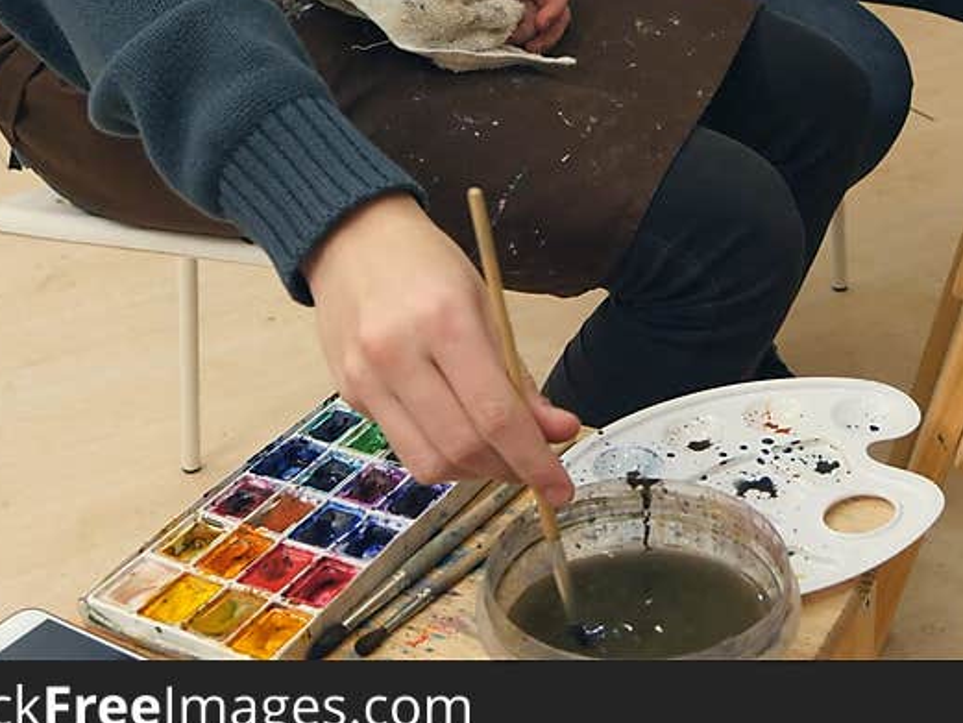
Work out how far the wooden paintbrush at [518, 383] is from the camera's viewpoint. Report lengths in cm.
Looks like 92.2cm.
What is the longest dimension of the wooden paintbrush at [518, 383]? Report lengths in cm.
I'd say 16.9cm.
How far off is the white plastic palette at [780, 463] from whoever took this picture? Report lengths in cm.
That's 114.2cm.
